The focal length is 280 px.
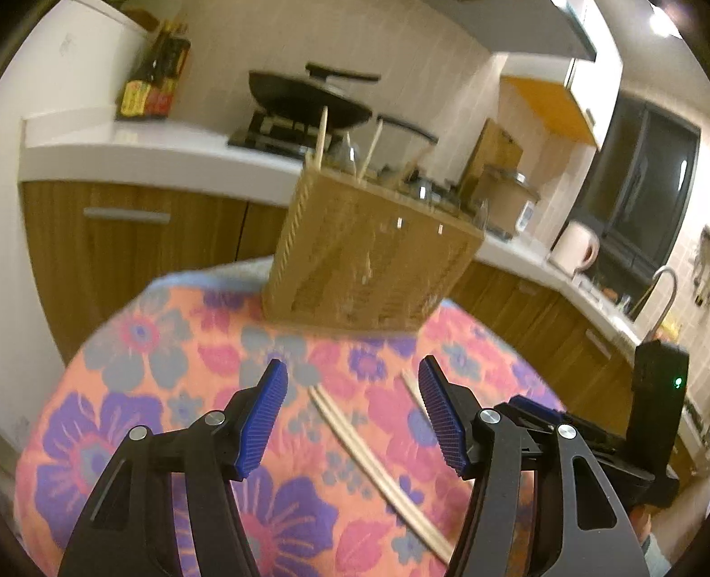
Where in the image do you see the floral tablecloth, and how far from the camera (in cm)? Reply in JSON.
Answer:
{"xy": [143, 339], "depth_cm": 16.4}

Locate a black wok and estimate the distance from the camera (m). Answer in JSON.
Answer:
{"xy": [309, 96], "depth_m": 0.435}

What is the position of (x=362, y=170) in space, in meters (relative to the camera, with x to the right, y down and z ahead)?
(0.007, -0.105, 0.229)

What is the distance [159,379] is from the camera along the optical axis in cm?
14.8

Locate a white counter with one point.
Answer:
(129, 148)

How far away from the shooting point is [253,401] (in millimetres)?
85

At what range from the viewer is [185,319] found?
0.20 m

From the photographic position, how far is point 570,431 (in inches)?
2.45

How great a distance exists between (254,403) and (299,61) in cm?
95.4

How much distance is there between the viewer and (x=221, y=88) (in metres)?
0.61

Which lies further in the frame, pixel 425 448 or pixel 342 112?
pixel 342 112

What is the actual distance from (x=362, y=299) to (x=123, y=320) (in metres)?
0.21

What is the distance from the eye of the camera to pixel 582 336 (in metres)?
0.74

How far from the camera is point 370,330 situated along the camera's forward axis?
0.935 ft

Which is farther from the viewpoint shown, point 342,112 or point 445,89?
point 445,89

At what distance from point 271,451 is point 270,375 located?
0.09 m

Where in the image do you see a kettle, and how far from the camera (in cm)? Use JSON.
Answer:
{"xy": [575, 245], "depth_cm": 92.3}

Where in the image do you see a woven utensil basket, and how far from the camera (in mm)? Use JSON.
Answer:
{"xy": [367, 248], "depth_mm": 219}

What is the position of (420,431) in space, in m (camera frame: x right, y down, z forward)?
(0.056, 0.121, 0.208)

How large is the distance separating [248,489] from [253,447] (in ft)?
0.28

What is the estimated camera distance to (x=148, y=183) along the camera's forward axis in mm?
253

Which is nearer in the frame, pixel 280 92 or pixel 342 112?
pixel 280 92
